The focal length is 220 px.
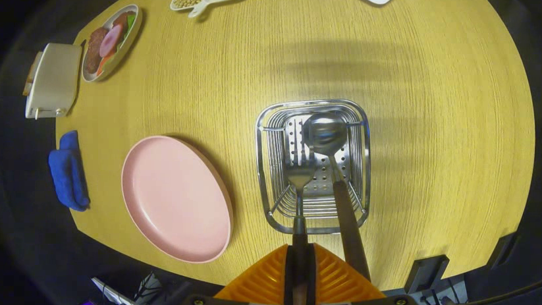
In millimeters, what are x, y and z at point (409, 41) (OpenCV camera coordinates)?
(173, -173, 204)

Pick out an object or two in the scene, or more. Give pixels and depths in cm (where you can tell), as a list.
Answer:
- spoon [328,138]: 22.9 cm
- wire cutlery holder [272,180]
- pink plate [172,200]: 30.3 cm
- fork [298,180]

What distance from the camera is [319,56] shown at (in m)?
0.239

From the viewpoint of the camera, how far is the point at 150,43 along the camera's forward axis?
0.302 meters

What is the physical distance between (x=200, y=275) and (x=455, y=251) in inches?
17.13

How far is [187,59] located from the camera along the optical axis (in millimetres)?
284

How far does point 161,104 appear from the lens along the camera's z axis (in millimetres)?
300

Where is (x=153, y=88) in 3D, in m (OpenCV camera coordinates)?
(-0.195, -0.120, 0.303)

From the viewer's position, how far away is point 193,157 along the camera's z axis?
27.7 centimetres

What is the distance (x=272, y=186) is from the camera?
10.54 inches

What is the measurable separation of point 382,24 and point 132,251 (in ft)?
2.158

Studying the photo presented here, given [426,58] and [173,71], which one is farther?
[173,71]

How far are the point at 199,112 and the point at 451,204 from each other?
376 mm

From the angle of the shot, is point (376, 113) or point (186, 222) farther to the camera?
point (186, 222)

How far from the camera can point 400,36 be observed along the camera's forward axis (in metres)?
0.207

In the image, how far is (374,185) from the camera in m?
0.236

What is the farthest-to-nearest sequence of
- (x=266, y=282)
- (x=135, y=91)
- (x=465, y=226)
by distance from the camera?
(x=135, y=91) > (x=465, y=226) > (x=266, y=282)

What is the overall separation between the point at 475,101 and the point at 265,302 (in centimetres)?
33.8
